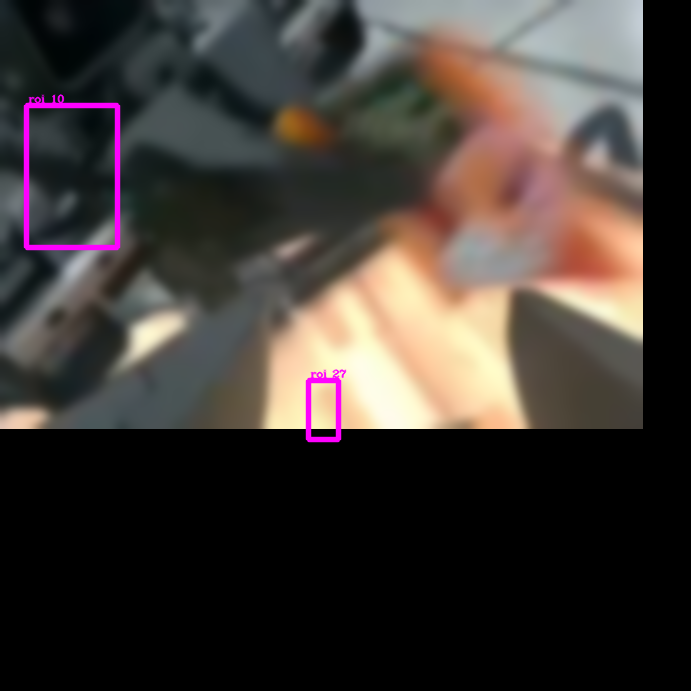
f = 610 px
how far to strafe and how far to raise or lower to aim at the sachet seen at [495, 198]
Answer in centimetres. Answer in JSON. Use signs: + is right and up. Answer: {"right_cm": 2.7, "up_cm": 0.8}
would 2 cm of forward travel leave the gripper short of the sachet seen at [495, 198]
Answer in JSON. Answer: {"result": true}
